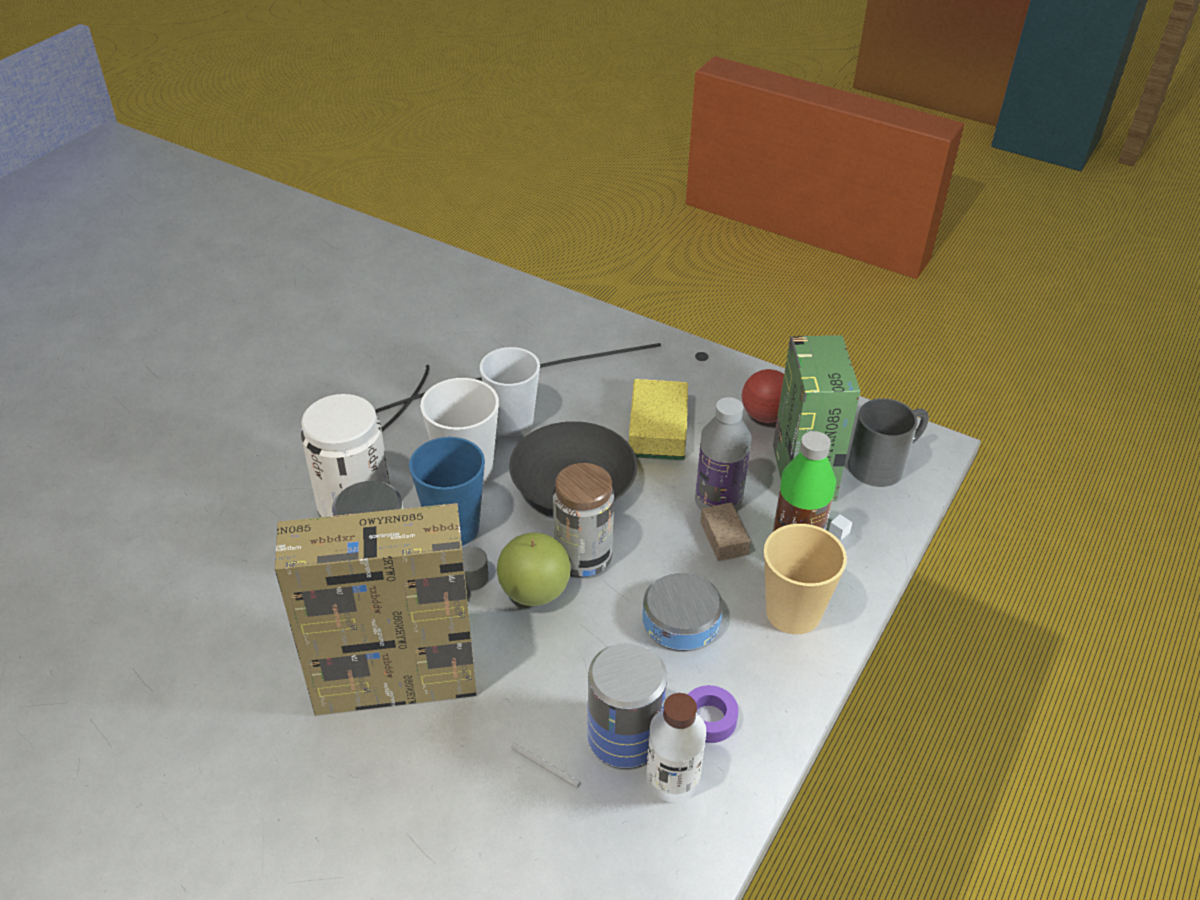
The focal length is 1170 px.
Give the depth of pixel column 19, row 490 relative to the camera.
=> 1.40 m
As seen in the photo, which lies farther from the camera: pixel column 315, row 646 or the cup at column 463, row 411?
=> The cup at column 463, row 411
Pixel column 612, row 491 or pixel column 507, row 73: which one is nearer the camera?
=> Pixel column 612, row 491
Which of pixel column 998, row 684 and the jar at column 342, row 447 is at the front, depth-wise?
=> The jar at column 342, row 447
